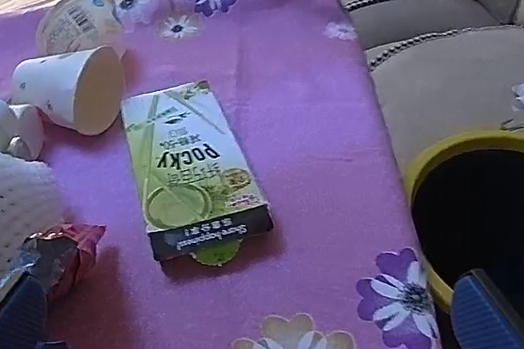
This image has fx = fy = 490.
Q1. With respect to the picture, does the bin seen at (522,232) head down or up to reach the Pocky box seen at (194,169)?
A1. up

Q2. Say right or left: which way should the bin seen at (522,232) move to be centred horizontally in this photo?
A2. left

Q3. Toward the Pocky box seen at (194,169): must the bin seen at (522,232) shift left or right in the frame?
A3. left

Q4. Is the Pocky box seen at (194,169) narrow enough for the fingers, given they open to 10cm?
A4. Yep

